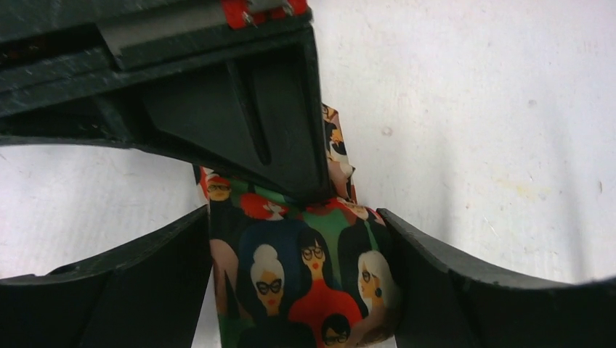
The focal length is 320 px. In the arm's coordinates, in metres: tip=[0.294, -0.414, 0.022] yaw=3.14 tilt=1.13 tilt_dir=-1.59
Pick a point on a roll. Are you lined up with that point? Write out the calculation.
Roll: pixel (305, 283)
Spot straight below the gripper: (295, 216)
Gap right in the image ≈ 0.004 m
Gap up in the image ≈ -0.027 m
Image right, in the arm's axes = (cos(yaw), sin(yaw)) = (cos(3.14), sin(3.14)) = (-1.000, 0.002)
Image up, in the arm's axes = (-sin(yaw), cos(yaw)) = (-0.002, -1.000)
Move = gap right × image right + gap up × image up = 0.004 × (-1.000, 0.002) + (-0.027) × (-0.002, -1.000) = (-0.004, 0.027) m
Goal = tip + move = (0.294, -0.414) + (-0.004, 0.027) = (0.290, -0.387) m
Distance to move = √((-0.004)² + 0.027²) = 0.027 m
Lined up (within 0.02 m)? 0.027 ≥ 0.02, so no
